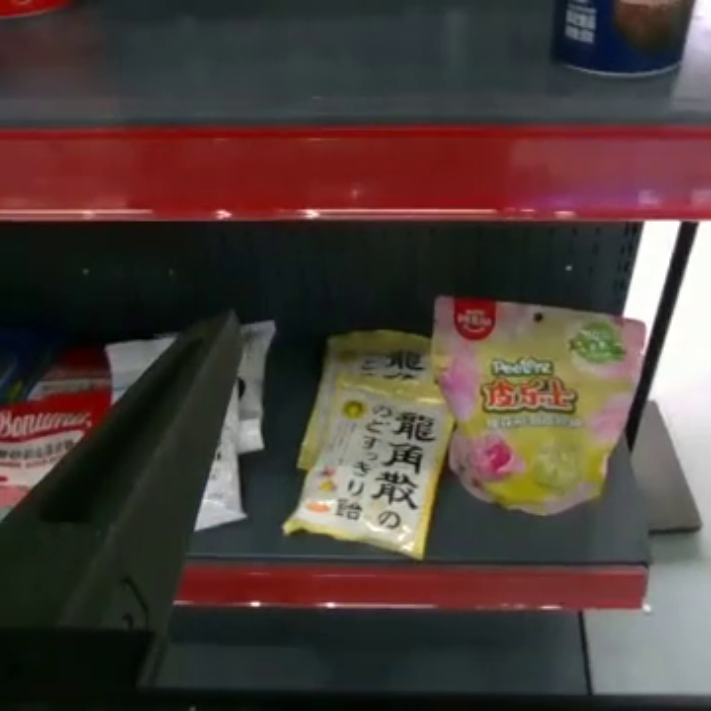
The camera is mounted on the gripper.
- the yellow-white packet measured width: 4.5 in.
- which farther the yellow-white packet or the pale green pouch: The yellow-white packet.
